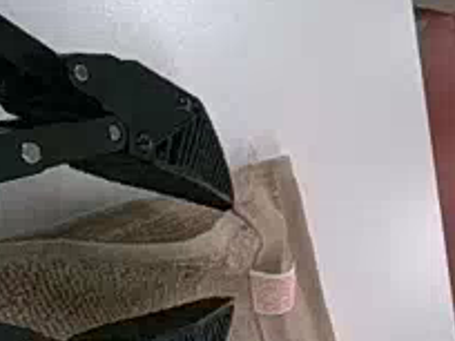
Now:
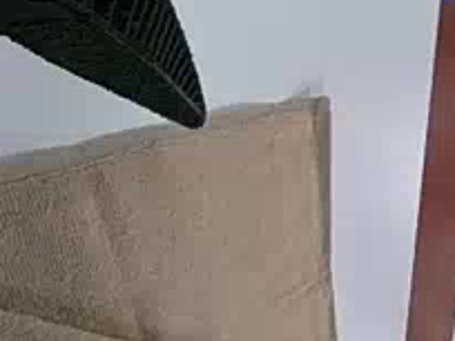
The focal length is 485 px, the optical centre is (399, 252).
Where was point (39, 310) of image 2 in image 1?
out of view
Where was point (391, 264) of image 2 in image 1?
out of view
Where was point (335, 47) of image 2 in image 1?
[285, 95]
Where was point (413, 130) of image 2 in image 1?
[421, 195]
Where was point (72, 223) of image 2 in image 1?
out of view
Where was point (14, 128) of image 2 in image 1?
out of view
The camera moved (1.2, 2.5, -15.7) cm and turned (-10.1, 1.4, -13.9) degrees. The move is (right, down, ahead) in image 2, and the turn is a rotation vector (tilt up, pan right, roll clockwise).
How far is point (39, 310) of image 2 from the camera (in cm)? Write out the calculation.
Same point in image 1: out of view, so can't triangulate
Depth ≈ 25.9 cm
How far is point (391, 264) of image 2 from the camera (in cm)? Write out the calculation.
Same point in image 1: out of view, so can't triangulate
Depth ≈ 61.1 cm
